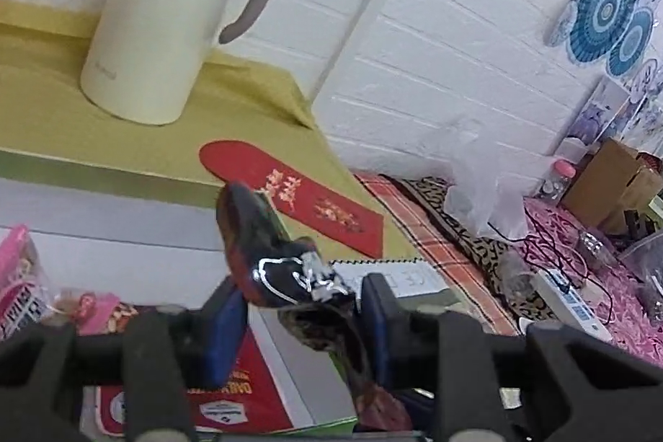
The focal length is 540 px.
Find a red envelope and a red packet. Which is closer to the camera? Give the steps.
Red envelope: pixel (297, 204), depth ≈ 58.1 cm
Red packet: pixel (246, 399), depth ≈ 31.6 cm
Depths: 31.6 < 58.1
Closer to the camera: red packet
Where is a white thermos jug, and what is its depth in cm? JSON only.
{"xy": [168, 9], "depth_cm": 51.5}
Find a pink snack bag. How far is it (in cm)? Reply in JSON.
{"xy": [6, 289], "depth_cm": 25.3}
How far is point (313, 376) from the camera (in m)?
0.356
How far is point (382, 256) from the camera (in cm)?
57.0
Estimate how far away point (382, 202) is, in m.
0.887
